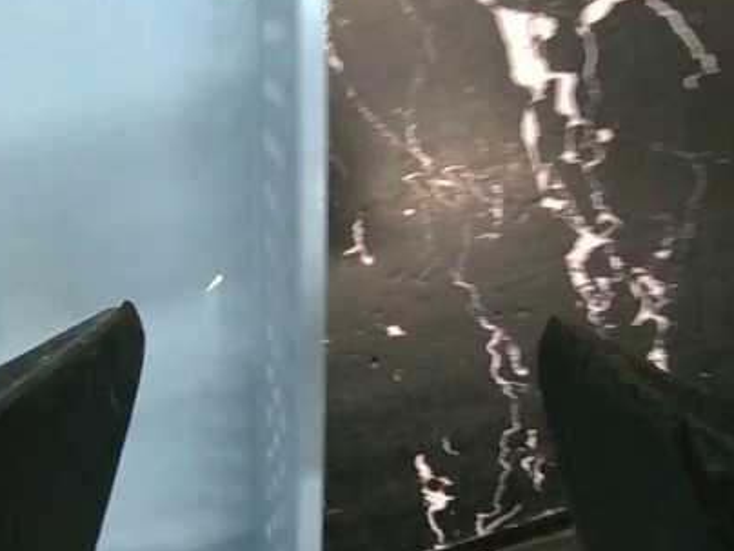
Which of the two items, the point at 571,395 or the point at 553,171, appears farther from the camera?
the point at 553,171

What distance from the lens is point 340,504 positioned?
10.70 inches

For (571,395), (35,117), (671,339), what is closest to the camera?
(571,395)

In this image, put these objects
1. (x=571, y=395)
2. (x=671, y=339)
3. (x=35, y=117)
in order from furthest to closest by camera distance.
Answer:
(x=671, y=339)
(x=35, y=117)
(x=571, y=395)

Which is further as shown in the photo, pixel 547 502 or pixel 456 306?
pixel 547 502

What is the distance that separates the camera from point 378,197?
23.6cm

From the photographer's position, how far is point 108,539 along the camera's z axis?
0.254m

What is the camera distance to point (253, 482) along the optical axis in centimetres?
26.0

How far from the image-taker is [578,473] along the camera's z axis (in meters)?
0.126

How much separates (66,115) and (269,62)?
6.5cm

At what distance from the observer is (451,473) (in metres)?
0.276

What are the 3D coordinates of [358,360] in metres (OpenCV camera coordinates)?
(-0.003, 0.030, 0.254)

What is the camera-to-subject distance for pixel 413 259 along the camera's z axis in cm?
24.5

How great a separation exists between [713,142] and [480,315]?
0.102m

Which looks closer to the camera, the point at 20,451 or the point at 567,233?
the point at 20,451

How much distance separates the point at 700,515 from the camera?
0.272 ft

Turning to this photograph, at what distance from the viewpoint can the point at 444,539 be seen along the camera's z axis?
285mm

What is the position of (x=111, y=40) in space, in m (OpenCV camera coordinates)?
(-0.076, -0.070, 0.206)

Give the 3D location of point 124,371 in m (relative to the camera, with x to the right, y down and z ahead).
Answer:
(-0.048, 0.019, 0.139)

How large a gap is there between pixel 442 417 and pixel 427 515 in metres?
0.043

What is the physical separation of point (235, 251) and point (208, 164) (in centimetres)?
3.0

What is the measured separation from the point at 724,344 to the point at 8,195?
262 millimetres
